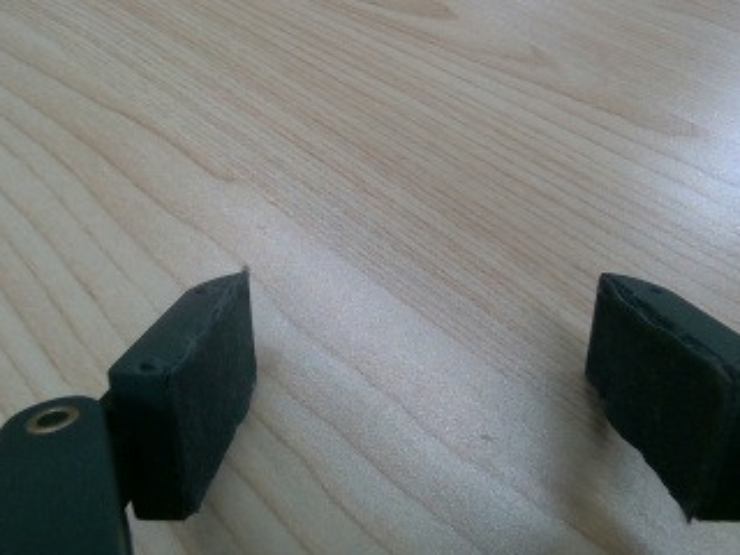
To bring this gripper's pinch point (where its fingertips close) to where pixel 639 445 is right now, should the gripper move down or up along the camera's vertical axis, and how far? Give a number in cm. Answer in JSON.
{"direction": "down", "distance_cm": 1.9}

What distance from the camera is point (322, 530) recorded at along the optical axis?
9.1 cm

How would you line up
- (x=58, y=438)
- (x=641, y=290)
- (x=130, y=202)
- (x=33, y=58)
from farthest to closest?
1. (x=33, y=58)
2. (x=130, y=202)
3. (x=641, y=290)
4. (x=58, y=438)

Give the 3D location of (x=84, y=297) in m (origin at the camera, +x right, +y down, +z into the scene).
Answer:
(-0.065, 0.004, 0.116)

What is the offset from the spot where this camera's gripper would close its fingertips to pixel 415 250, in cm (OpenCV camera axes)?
(0.0, -1.3, 0.8)

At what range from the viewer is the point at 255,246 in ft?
0.400

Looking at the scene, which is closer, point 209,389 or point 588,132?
point 209,389

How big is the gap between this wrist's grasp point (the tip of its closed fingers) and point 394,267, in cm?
1.2

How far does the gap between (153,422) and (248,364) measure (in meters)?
0.032

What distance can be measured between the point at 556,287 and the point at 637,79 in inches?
3.17

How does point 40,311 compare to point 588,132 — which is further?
point 588,132

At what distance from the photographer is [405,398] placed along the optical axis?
0.336 feet

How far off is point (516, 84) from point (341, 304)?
0.088 m

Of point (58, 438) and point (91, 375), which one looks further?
point (91, 375)

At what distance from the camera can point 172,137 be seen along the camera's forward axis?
5.53 inches

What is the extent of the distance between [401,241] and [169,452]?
2.89 inches

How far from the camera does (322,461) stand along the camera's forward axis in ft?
0.318

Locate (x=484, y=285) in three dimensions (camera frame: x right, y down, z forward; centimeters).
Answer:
(2.6, 0.2, 11.5)

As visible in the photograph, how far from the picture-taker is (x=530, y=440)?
98 mm

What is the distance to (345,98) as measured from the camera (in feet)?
0.483

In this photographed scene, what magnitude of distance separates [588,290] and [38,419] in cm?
10.5

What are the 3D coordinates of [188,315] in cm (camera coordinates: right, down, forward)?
(-2.7, 0.6, 7.5)

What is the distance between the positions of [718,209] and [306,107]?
113 millimetres

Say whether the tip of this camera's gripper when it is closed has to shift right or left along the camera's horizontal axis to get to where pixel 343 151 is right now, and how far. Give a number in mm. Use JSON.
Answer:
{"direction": "left", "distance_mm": 18}

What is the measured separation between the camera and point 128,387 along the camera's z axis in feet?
0.203

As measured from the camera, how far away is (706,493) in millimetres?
64

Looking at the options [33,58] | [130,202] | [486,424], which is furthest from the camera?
[33,58]
